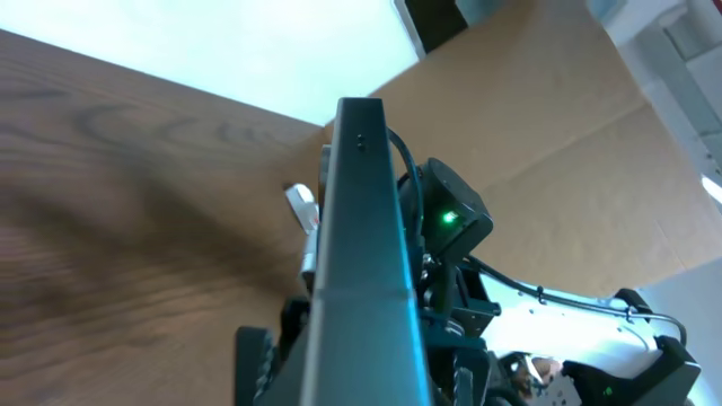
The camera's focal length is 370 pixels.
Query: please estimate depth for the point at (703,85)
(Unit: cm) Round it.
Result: 273
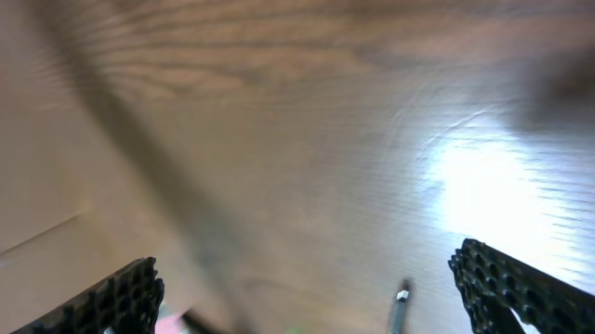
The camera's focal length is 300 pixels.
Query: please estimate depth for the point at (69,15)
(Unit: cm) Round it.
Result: 30
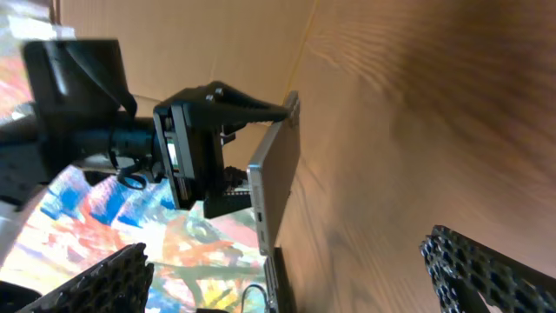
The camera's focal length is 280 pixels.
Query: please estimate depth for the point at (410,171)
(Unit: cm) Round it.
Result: 29
